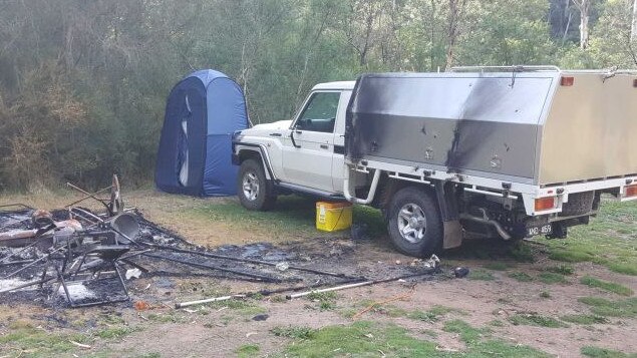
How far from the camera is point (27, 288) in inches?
275

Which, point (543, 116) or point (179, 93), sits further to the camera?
point (179, 93)

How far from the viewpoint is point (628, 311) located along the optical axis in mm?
6910

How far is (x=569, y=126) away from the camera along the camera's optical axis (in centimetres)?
766

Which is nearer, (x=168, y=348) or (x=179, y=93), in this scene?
(x=168, y=348)

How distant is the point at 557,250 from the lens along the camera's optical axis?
9.38 metres

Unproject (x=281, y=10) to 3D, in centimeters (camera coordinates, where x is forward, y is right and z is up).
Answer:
(1555, -80, 364)

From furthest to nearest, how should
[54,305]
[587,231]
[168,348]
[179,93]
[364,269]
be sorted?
1. [179,93]
2. [587,231]
3. [364,269]
4. [54,305]
5. [168,348]

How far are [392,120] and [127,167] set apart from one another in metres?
7.10

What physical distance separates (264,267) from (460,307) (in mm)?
2393

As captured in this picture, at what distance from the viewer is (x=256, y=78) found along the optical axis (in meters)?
15.8

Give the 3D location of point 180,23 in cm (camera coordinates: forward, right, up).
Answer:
(1488, -287, 322)

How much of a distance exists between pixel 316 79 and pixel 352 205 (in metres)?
6.18

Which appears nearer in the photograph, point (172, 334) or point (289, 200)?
point (172, 334)

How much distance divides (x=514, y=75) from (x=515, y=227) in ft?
5.55

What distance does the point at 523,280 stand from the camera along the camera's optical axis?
798 centimetres

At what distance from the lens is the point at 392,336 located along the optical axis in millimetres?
5812

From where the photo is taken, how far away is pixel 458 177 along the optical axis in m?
8.17

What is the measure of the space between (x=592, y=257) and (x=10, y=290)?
6.73 metres

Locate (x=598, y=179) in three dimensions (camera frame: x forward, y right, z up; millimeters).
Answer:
(8234, 3205, 0)

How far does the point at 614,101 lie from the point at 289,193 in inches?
198

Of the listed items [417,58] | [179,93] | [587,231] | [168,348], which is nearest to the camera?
[168,348]

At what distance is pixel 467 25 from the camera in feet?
69.6
